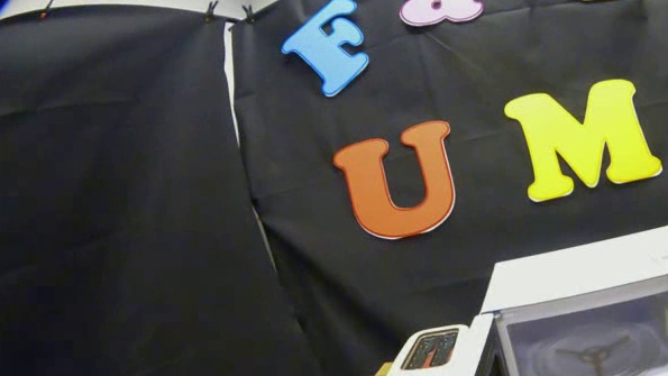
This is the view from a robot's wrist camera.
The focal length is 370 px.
hey which is further back, the spot at (332, 360) or the spot at (232, 357)
(A) the spot at (332, 360)
(B) the spot at (232, 357)

A

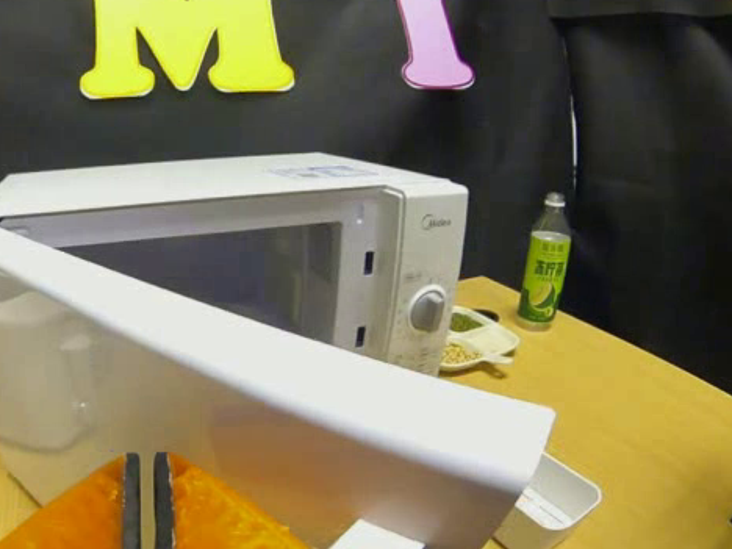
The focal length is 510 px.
hey which is further back, the spot at (388, 260) or the spot at (308, 407)
(A) the spot at (308, 407)
(B) the spot at (388, 260)

B

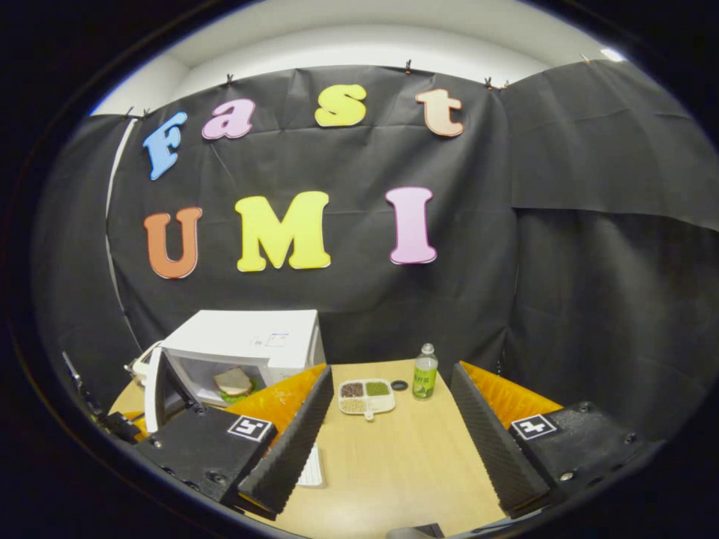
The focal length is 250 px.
hey which is further back, the spot at (292, 353) or the spot at (266, 221)
(A) the spot at (292, 353)
(B) the spot at (266, 221)

B

